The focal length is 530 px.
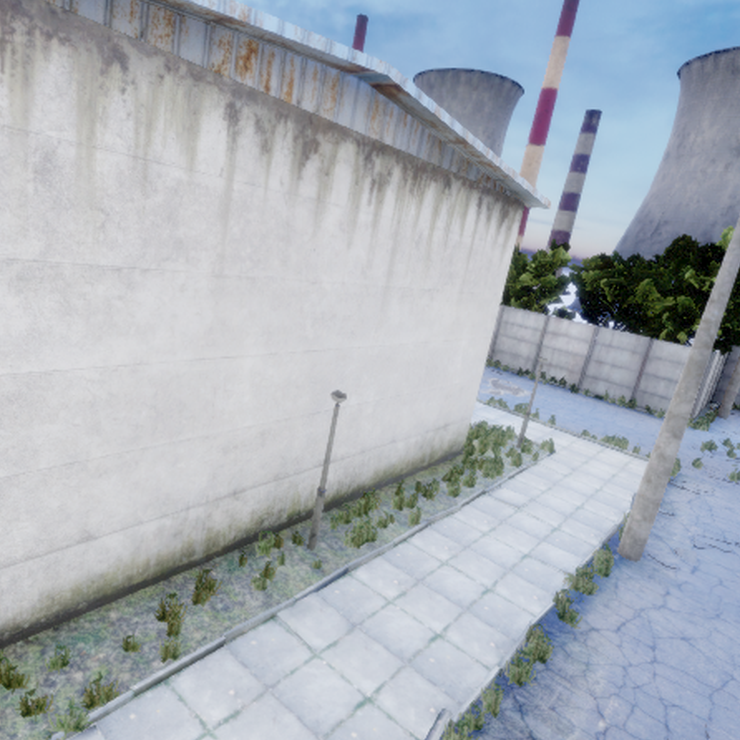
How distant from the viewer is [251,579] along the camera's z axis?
30.2 feet

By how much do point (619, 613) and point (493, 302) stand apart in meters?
8.73

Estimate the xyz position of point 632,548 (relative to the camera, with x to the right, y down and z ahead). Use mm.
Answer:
(6099, 4187, 13068)

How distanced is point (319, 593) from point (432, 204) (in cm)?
848

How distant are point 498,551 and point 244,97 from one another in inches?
409

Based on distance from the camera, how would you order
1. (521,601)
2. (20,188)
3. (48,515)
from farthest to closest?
(521,601) → (48,515) → (20,188)

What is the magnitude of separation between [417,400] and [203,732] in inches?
365

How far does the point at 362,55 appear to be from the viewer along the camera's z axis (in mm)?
8285

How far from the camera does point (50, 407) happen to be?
6.47 metres

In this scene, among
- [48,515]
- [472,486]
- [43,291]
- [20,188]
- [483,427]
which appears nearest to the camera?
[20,188]

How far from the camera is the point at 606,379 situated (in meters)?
31.0

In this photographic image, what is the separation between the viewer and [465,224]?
13576 millimetres

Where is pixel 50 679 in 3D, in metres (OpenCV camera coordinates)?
(-4.20, 4.06, 6.60)

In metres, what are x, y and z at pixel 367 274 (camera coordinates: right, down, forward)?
(-0.10, -1.97, 10.97)

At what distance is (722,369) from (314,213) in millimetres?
34594

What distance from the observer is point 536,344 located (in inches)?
1299

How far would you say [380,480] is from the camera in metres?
13.9

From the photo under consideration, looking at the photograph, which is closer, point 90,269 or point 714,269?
point 90,269

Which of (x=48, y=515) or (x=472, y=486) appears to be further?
(x=472, y=486)

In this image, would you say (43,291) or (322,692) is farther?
(322,692)

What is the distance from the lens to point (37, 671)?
666 centimetres

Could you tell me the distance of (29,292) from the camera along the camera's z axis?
590cm

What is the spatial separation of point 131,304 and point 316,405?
4.71 m
